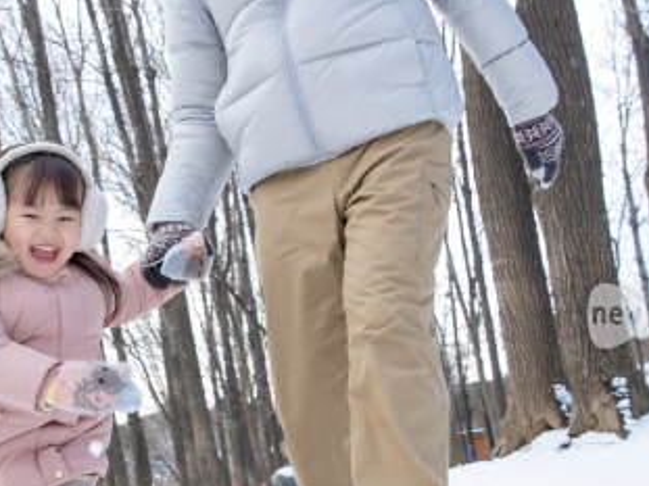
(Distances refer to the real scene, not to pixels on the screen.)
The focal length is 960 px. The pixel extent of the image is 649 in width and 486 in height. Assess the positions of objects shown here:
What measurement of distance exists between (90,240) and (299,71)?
2.58 feet

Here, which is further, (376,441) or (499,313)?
(499,313)

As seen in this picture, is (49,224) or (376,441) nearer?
(376,441)

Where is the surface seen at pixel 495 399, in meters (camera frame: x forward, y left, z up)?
(27.08, -4.71, -4.39)

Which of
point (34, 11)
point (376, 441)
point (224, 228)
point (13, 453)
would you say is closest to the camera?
point (376, 441)

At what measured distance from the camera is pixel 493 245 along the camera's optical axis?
8113 mm

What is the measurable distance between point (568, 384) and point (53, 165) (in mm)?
5395

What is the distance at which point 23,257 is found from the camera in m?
2.55

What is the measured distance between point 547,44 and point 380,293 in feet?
19.3

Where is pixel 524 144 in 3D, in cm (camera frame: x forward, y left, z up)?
(261, -52, 25)

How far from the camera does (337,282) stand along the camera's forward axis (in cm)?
240

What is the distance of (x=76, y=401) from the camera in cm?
208

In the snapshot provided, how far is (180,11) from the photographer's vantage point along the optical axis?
2710mm

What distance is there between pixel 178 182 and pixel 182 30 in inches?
17.9

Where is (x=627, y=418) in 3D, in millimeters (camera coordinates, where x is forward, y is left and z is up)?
(6897, -2095, -1238)

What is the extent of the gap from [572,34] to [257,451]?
15217mm

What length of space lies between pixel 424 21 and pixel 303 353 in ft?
2.89

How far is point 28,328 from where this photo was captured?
2527 mm

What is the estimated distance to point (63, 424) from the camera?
2499mm

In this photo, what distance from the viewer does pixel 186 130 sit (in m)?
2.71

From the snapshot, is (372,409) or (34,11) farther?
(34,11)

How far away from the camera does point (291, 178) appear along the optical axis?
2.48m

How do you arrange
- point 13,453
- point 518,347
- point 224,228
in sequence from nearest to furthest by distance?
point 13,453
point 518,347
point 224,228
